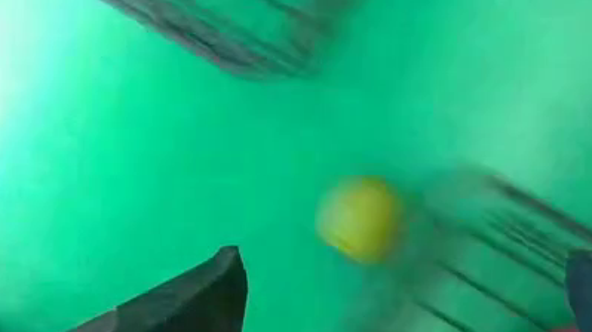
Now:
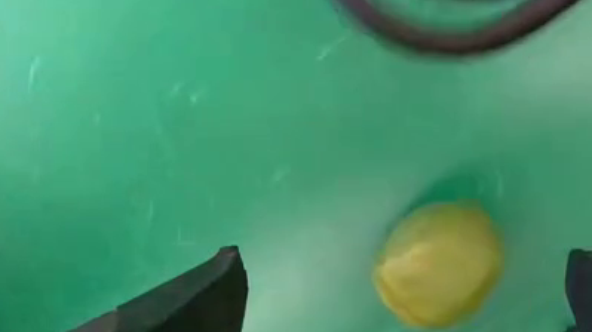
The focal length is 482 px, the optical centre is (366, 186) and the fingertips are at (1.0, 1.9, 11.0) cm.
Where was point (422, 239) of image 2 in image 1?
[350, 208]
